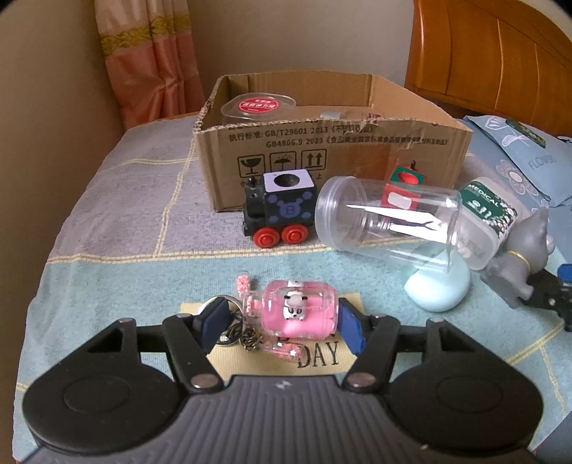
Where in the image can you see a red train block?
(399, 191)

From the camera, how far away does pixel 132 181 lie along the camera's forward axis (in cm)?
26.1

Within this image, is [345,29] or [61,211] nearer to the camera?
[61,211]

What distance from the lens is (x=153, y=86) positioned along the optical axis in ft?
1.735

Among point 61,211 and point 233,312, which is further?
point 61,211

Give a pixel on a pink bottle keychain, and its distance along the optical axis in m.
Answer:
[298, 314], 0.131 m

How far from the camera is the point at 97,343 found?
0.067 meters

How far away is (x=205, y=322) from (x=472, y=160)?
410 millimetres

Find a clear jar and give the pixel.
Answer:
(386, 221)

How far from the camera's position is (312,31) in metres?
0.687

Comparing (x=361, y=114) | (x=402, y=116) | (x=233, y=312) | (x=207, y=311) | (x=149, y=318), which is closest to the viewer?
(x=207, y=311)

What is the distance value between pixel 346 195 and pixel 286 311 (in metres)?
0.086

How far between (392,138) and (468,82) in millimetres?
812

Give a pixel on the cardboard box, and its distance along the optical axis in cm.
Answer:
[357,153], 20.0 cm

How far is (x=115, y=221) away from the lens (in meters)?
0.219

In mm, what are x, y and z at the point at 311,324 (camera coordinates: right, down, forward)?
(14, 43, 130)

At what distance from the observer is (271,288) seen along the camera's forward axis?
138 mm

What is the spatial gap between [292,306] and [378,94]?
0.392 meters

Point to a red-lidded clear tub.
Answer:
(257,105)

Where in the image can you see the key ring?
[228,321]

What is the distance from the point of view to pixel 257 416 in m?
0.047

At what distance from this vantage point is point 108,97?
1.697 ft

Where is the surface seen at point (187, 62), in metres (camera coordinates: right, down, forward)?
(-0.265, -0.489, 0.578)
